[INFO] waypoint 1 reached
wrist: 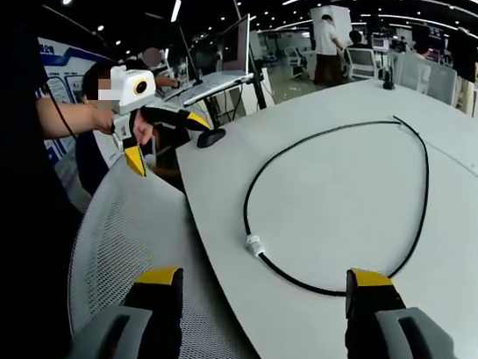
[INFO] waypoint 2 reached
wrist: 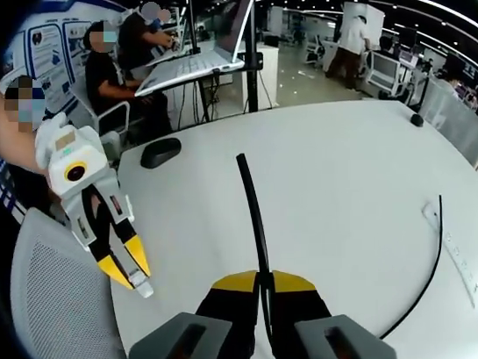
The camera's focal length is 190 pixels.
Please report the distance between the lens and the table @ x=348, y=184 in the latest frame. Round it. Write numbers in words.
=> Thirty centimetres.
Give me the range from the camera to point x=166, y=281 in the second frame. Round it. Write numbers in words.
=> Twenty-one centimetres.
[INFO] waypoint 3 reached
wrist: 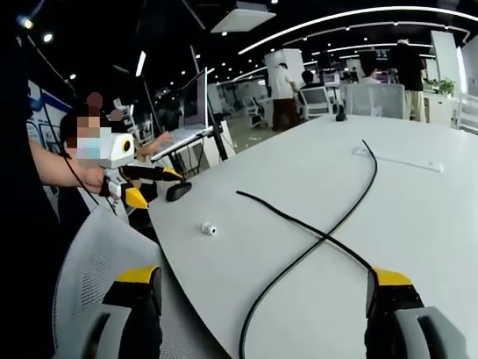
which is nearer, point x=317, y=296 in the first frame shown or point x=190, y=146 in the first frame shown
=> Point x=317, y=296 in the first frame shown.
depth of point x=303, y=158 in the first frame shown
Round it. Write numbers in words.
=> Thirty-nine centimetres.
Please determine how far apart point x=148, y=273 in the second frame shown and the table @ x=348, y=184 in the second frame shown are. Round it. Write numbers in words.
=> Thirty-five centimetres.
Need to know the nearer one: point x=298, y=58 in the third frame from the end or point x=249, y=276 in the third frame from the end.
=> Point x=249, y=276 in the third frame from the end.
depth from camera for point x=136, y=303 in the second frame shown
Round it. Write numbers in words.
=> Nineteen centimetres.
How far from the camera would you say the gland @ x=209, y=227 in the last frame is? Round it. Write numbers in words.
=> Thirty-seven centimetres.
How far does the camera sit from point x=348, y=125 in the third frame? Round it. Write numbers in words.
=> Seventy-eight centimetres.
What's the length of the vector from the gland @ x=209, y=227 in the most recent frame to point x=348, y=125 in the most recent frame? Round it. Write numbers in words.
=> Eighty-two centimetres.
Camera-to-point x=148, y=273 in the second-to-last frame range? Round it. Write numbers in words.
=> Eighteen centimetres.
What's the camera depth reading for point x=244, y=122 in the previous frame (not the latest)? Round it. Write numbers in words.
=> Forty-six centimetres.
